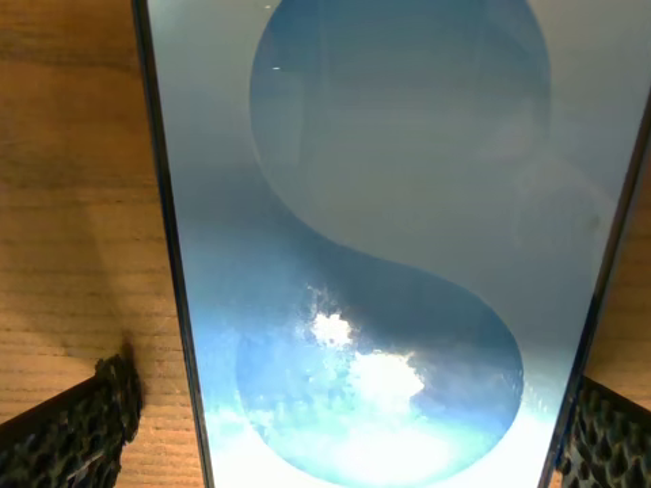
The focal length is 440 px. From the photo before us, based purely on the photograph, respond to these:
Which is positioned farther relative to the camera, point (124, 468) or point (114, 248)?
point (124, 468)

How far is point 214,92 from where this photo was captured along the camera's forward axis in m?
0.07

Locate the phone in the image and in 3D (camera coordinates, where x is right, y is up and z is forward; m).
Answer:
[379,204], at (0.009, 0.007, 0.072)

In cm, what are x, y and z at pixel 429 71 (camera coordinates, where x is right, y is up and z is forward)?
(1.5, 2.6, 6.4)

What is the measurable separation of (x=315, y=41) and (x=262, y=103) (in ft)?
0.04

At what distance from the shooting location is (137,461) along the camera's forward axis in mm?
110

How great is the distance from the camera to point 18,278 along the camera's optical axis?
0.297 feet

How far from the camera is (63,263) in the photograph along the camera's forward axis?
88 mm

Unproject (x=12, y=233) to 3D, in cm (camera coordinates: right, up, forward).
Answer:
(-6.0, 0.2, 8.6)

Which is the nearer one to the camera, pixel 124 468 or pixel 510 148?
pixel 510 148

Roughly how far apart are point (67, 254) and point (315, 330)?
0.167ft

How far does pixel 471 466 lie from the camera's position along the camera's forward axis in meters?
0.09

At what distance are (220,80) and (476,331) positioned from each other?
0.06m

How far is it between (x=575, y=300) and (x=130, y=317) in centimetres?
8.7

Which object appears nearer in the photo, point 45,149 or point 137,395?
point 45,149

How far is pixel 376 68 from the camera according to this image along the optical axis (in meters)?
0.07

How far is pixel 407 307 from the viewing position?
0.259 ft

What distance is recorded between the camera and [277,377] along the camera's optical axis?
0.09 metres
